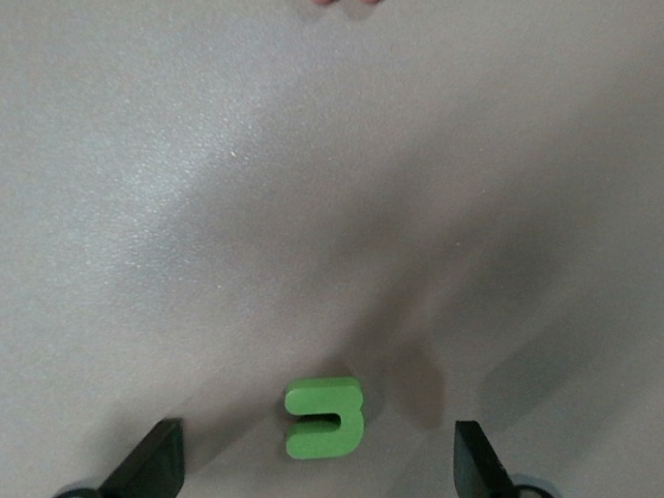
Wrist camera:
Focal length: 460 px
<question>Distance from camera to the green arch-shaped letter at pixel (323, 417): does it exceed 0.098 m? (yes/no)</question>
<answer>Yes</answer>
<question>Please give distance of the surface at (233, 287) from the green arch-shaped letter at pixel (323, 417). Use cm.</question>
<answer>Best guess: 5.1 cm.</answer>
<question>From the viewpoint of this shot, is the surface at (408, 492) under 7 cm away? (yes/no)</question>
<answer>No</answer>
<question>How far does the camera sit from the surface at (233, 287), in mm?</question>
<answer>The surface at (233, 287) sits about 142 mm away.</answer>
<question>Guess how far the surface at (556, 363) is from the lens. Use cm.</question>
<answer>It's about 15.3 cm away.</answer>
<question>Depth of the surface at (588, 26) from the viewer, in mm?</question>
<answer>Around 141 mm.</answer>
